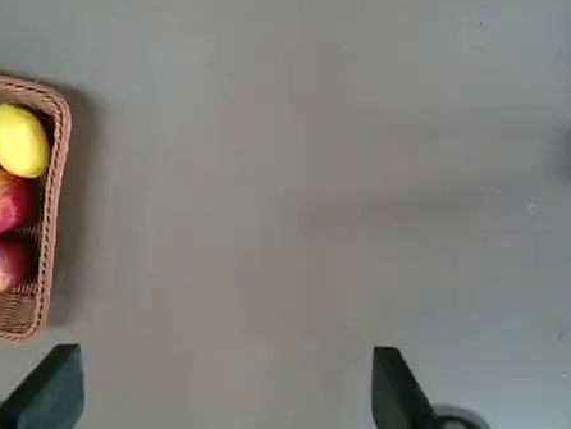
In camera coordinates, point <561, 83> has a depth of 58.2 centimetres.
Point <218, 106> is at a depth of 57.1 centimetres.
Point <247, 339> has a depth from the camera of 64.1 centimetres.
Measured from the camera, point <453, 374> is 66.3 centimetres away.
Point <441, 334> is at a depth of 64.9 centimetres.
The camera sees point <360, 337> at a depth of 64.6 centimetres.
